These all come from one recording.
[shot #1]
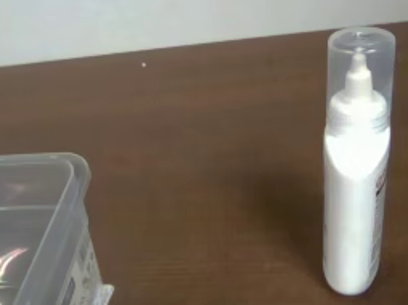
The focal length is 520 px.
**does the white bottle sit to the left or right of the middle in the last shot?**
Right.

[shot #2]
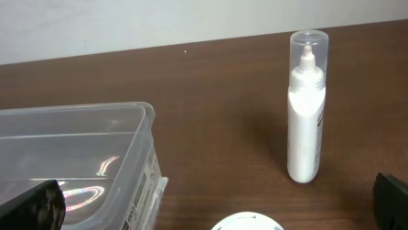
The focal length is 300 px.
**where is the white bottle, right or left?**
Right.

